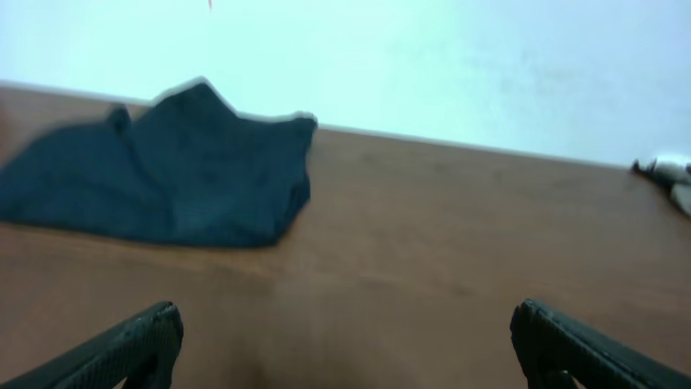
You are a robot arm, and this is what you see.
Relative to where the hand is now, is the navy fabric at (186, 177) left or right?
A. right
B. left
B

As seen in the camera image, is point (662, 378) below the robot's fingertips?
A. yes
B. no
A

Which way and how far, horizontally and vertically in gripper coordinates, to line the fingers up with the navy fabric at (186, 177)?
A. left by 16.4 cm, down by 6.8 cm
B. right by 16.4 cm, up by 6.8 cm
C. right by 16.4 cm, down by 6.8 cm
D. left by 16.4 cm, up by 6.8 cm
A

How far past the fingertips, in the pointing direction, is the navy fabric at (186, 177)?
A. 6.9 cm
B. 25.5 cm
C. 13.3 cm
B

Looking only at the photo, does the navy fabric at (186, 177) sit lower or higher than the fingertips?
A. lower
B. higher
B

